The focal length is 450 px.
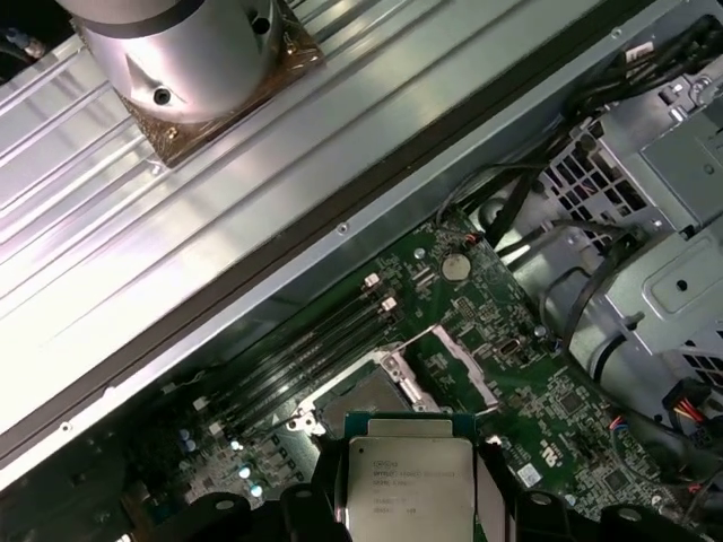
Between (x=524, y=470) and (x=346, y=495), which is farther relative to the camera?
(x=524, y=470)

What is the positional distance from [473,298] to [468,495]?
0.193 metres

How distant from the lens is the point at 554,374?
1.025 feet

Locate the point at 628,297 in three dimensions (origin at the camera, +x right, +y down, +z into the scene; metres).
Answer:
(0.143, 0.009, 0.236)

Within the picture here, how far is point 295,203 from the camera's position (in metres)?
0.364

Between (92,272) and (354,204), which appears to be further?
(92,272)

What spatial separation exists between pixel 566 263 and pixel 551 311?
3.8cm

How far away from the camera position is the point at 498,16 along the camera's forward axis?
14.39 inches

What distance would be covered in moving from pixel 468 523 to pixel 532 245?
0.241 meters

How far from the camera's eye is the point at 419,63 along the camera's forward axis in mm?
367

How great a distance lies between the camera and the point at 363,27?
1.227 ft

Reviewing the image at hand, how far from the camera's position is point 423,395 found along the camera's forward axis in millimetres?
309

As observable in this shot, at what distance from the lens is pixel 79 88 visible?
0.386 metres

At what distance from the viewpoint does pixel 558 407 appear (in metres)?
0.310

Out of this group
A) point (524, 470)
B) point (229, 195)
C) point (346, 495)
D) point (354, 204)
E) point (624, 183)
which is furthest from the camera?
point (229, 195)

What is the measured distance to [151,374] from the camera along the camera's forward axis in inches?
7.09

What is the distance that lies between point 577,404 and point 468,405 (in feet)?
0.248

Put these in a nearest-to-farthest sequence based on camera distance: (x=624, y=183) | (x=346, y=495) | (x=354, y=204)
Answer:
(x=346, y=495) < (x=354, y=204) < (x=624, y=183)

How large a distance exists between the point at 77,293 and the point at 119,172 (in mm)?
107

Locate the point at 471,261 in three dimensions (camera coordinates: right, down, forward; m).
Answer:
(0.081, -0.013, 0.323)

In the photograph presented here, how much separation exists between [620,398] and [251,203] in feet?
1.042

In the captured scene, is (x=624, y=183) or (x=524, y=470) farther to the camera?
(x=524, y=470)

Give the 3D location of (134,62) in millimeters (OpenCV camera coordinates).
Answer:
(-154, -149, 304)
